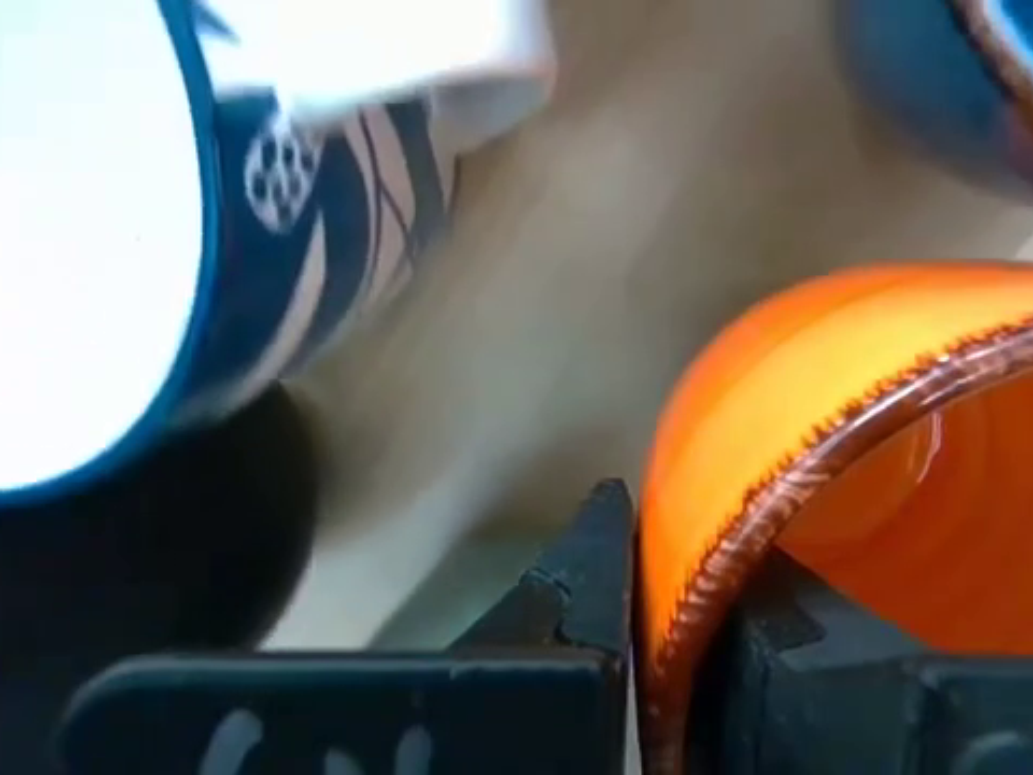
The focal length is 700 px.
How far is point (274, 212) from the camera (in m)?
0.074
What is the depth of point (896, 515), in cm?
14.3
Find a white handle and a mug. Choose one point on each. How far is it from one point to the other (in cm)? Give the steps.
White handle: pixel (345, 54), depth ≈ 7.0 cm
Mug: pixel (184, 153), depth ≈ 6.6 cm
Offset in the image plane ≈ 1.8 cm
Depth offset = 7.0 - 6.6 = 0.4 cm
Distance = √(offset in the image plane² + depth offset²) = √(1.8² + 0.4²) = 1.8 cm
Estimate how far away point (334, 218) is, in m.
0.087
